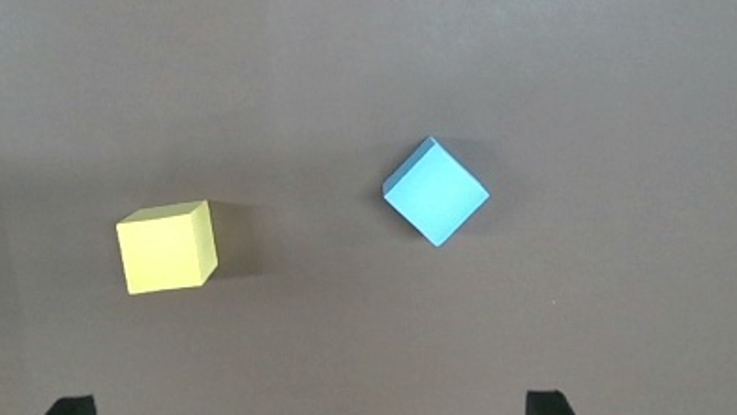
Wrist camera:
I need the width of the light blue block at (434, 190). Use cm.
6.7 cm
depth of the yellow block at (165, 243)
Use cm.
58.7 cm
